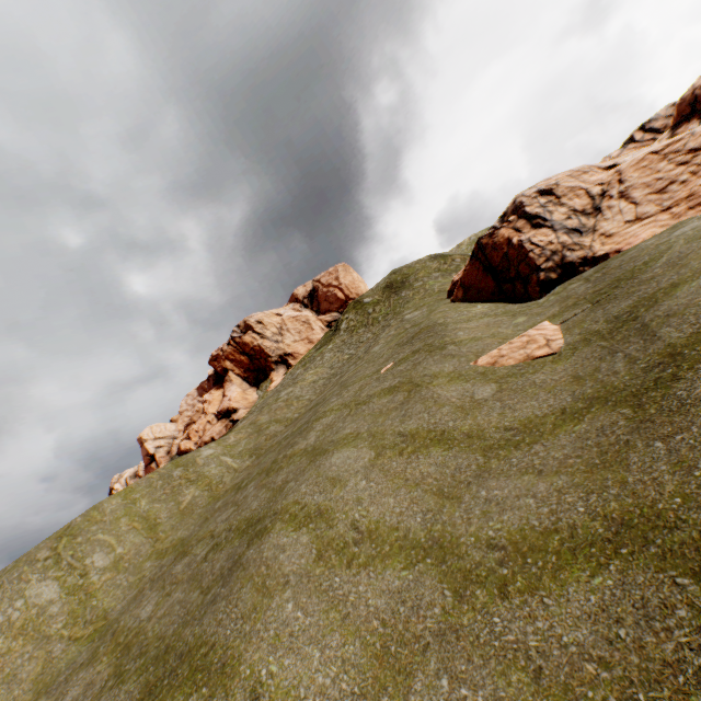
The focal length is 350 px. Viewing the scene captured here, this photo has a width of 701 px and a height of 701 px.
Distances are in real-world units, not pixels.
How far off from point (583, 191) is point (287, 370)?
37207mm

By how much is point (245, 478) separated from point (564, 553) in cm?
1536

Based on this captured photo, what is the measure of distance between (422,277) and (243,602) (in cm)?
3615

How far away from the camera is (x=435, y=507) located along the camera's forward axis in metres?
7.38

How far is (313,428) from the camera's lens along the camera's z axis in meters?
15.8

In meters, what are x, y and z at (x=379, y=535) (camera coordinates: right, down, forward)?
(0.61, 3.88, 7.36)

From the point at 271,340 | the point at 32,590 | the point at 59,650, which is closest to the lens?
the point at 59,650

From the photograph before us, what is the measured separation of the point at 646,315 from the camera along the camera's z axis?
8.10 m

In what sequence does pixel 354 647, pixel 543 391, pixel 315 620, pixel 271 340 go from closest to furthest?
pixel 354 647
pixel 315 620
pixel 543 391
pixel 271 340

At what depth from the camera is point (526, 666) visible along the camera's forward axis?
4004 mm

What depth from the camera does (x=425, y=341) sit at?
17422 millimetres

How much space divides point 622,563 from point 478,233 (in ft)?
148

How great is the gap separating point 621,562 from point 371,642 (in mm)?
3666

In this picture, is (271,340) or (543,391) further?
(271,340)

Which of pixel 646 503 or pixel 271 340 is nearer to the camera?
pixel 646 503

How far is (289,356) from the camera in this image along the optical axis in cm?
4812

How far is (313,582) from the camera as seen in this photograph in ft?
22.5

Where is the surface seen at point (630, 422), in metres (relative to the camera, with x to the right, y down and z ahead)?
(4.74, 1.22, 5.94)

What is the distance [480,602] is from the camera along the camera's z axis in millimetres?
5004

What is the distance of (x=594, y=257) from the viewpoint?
1524cm

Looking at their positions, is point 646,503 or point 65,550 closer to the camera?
point 646,503

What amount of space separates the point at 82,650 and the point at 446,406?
46.2 feet

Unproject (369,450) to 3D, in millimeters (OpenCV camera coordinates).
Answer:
(579, 3027, 10586)
